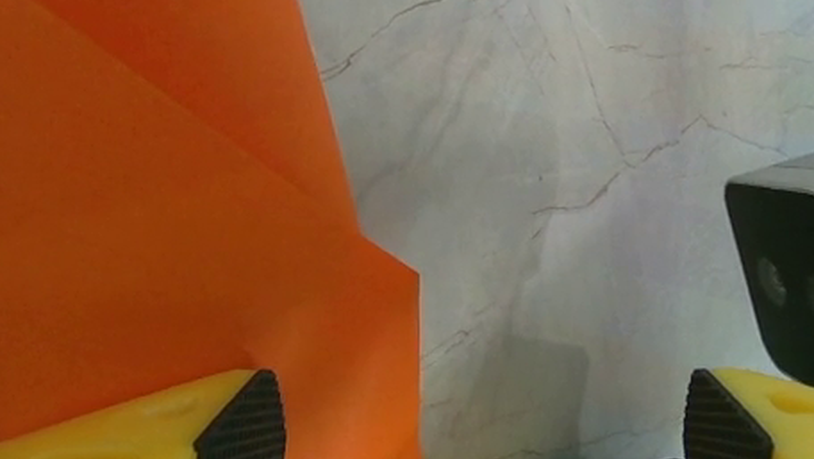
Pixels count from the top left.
[request] Report fingertip-to-paper near (x=93, y=156) range. Give it in mm. A rough figure will do. Answer in JSON.
[reply] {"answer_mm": 56}
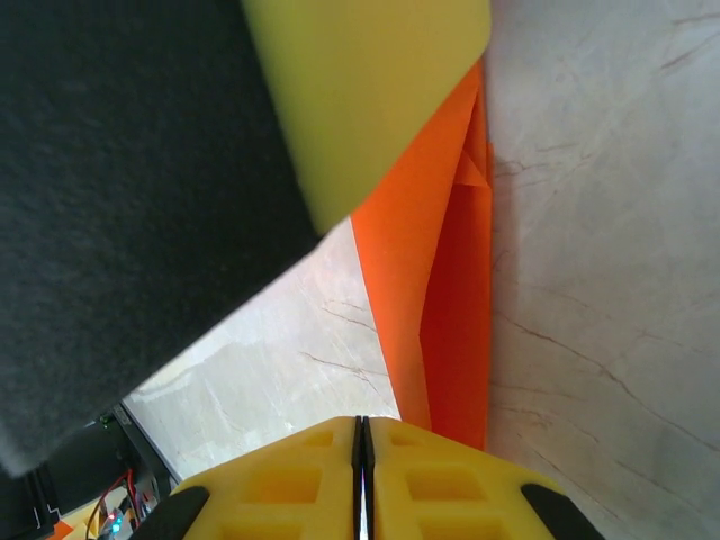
[request] Report fingertip-to-layered paper near (x=433, y=281) range. Give it in mm. A rough figure will do. Answer in JSON.
[reply] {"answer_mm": 36}
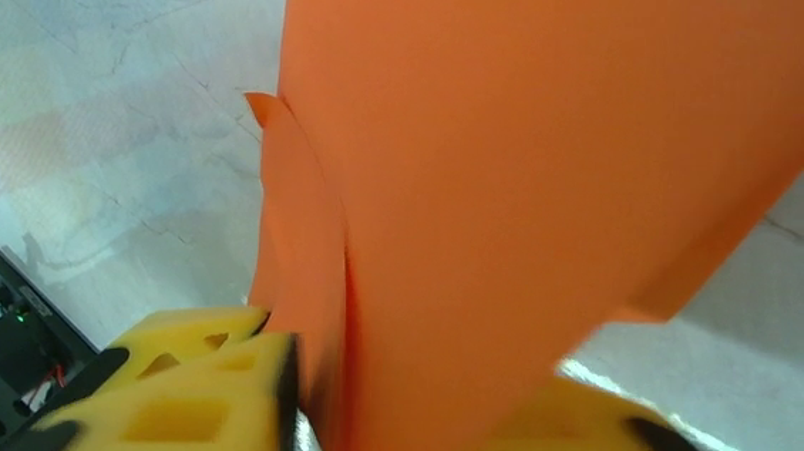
[request] Report fingertip-to-paper plane near (x=520, y=91) range. Give it in mm. A rough figure will do. Answer in JSON.
[reply] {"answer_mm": 52}
